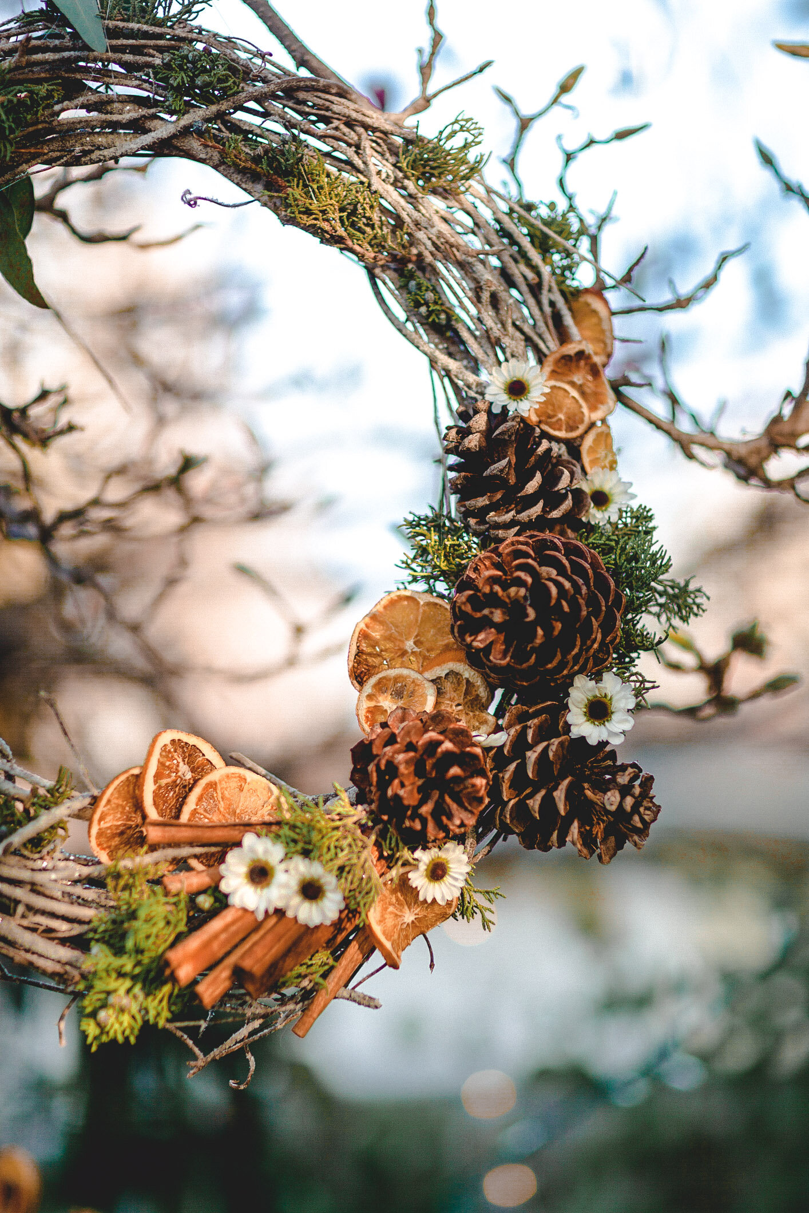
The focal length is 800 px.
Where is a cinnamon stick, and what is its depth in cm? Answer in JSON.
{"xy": [198, 832], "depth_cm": 29.4}
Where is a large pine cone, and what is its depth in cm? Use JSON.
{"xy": [536, 612], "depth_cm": 31.0}
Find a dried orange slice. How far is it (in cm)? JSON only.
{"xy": [401, 637], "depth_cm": 35.1}
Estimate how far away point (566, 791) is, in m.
0.315
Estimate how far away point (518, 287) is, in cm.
39.7
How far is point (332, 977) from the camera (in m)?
0.300
